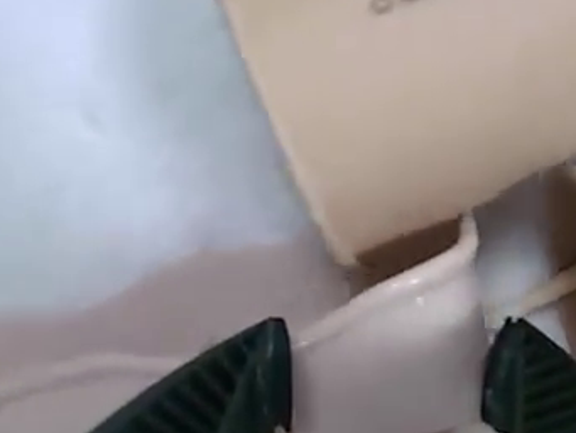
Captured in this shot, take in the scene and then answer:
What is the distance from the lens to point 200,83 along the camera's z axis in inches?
7.19

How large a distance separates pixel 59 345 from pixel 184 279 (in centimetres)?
4.2

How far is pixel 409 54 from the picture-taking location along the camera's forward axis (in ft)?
0.364

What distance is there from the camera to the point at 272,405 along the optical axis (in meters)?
0.124

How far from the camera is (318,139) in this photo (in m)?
0.114

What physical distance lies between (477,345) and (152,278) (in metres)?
0.098

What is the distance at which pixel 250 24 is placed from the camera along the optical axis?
0.112 meters

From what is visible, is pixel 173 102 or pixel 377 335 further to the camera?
pixel 173 102

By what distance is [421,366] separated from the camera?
13.3cm

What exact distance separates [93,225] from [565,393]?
0.132 meters

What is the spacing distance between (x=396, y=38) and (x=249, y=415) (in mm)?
60

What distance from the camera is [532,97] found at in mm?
114

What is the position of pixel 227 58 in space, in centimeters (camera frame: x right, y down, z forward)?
(-1.4, -3.7, 18.0)

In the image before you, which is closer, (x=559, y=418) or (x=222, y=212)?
(x=559, y=418)

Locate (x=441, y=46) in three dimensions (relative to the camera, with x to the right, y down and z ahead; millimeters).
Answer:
(23, -25, 111)

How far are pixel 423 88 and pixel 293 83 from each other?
0.76 inches

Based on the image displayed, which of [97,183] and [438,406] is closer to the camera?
[438,406]

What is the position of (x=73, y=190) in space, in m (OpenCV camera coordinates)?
(-0.054, -0.007, 0.198)

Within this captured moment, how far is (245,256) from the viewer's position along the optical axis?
19.6cm

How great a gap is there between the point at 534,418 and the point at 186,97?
11.6cm

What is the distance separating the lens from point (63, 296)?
21.0 centimetres
